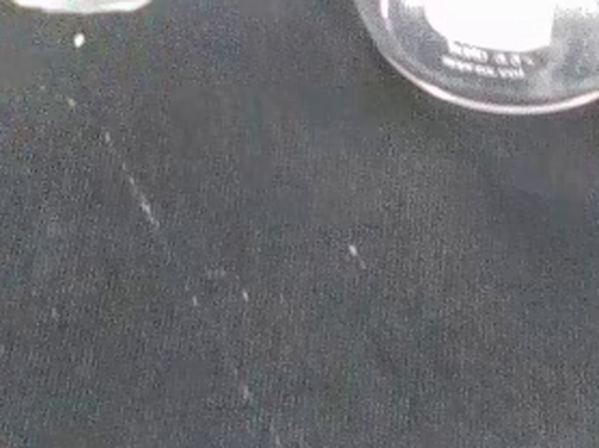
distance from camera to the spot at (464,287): 6.8 inches
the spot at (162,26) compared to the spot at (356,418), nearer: the spot at (356,418)
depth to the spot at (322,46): 7.7 inches
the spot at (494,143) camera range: 7.3 inches
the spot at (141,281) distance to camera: 6.8 inches
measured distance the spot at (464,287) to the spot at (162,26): 2.4 inches
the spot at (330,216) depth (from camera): 7.0 inches
